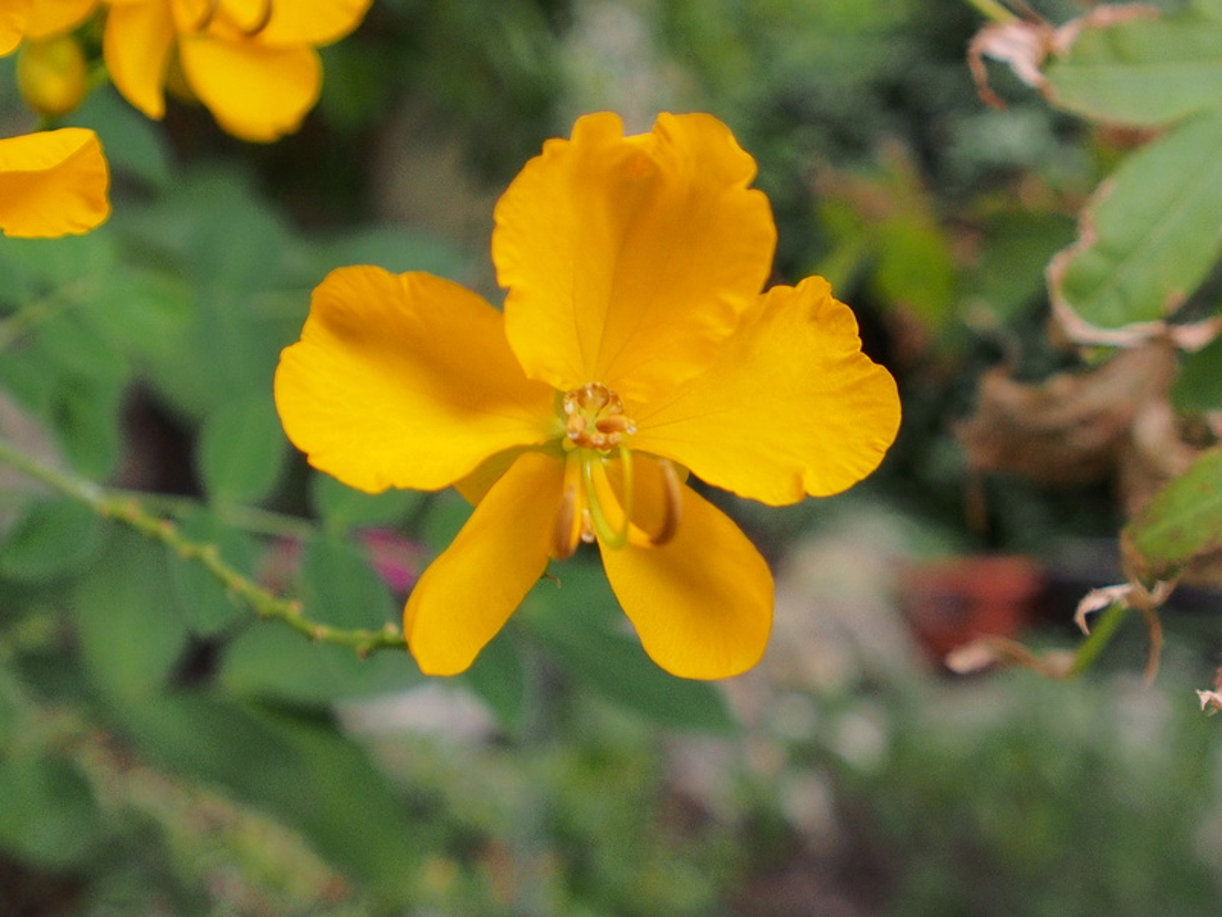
width (the yellow flower at [596, 393]): 0.036 m.
the flower petal at [630, 254] grip opening: 0.020 m.
